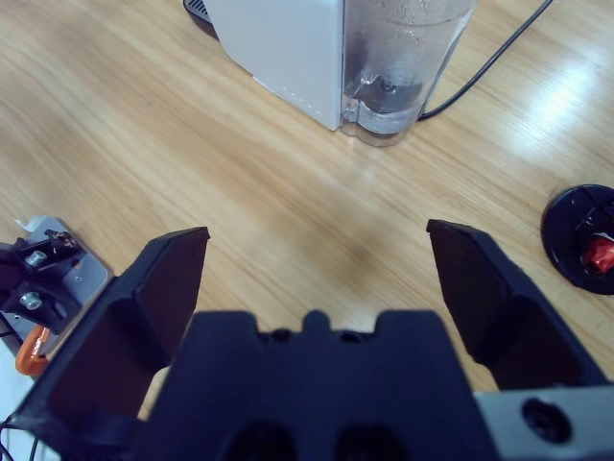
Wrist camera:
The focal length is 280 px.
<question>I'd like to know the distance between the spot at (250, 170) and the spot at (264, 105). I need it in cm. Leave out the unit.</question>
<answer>8.4</answer>
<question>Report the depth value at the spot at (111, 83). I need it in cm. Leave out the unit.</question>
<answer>35.7</answer>
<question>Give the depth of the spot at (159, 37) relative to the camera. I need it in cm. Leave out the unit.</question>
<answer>36.8</answer>
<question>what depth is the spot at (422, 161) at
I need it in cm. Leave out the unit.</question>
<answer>30.9</answer>
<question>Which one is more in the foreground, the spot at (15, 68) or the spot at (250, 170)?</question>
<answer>spot at (250, 170)</answer>
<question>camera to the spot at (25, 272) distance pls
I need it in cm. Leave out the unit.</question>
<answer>26.4</answer>
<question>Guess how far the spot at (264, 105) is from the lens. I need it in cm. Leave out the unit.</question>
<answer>33.6</answer>
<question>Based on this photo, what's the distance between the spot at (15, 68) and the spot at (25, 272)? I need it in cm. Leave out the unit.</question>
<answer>33.0</answer>
